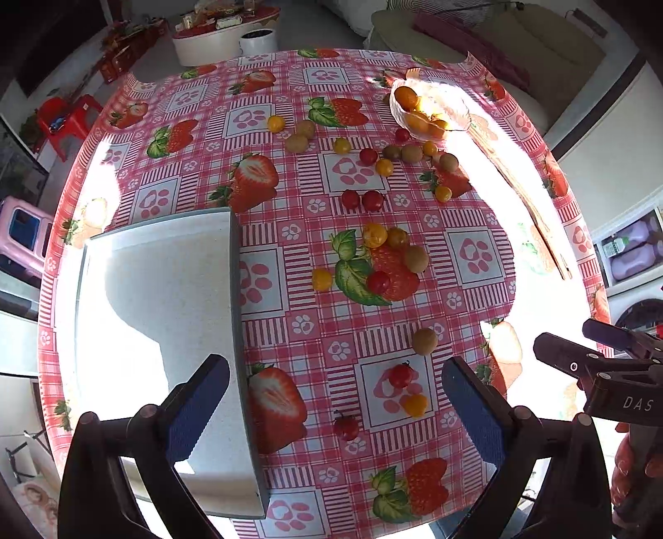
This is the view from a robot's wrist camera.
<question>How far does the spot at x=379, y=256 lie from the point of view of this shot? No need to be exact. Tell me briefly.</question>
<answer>Close to 26 centimeters.</answer>
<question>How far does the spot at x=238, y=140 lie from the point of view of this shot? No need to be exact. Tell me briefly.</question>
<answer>Close to 28 centimeters.</answer>
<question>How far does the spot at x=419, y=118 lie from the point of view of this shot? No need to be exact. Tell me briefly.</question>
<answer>Close to 26 centimeters.</answer>
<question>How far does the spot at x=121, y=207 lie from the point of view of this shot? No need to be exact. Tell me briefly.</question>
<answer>Close to 25 centimeters.</answer>
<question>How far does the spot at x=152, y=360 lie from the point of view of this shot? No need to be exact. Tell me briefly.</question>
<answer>Close to 20 centimeters.</answer>
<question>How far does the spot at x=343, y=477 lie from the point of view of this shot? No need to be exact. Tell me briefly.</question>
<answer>Close to 19 centimeters.</answer>
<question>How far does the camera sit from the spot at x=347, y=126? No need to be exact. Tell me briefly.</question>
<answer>Looks like 30 centimeters.</answer>
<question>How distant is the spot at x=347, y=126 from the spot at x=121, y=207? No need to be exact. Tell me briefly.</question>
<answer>Best guess: 33 centimeters.</answer>
